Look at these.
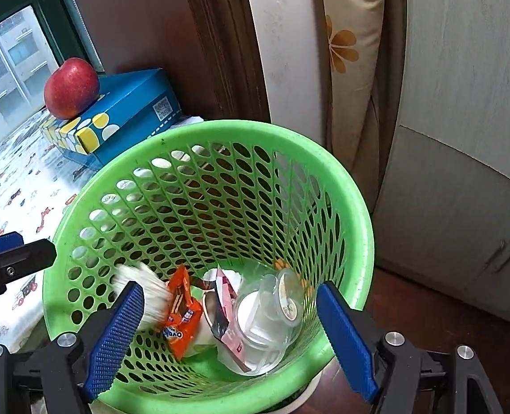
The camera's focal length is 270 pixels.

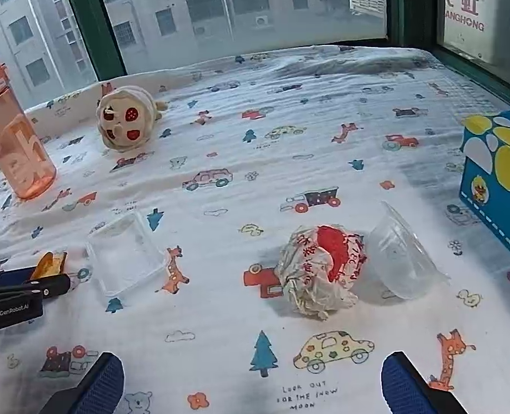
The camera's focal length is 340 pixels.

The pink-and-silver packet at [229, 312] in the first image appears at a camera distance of twenty-nine centimetres.
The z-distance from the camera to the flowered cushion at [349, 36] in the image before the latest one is forty-four centimetres.
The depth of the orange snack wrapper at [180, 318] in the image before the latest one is twenty-nine centimetres.
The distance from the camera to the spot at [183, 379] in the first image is twenty-three centimetres.
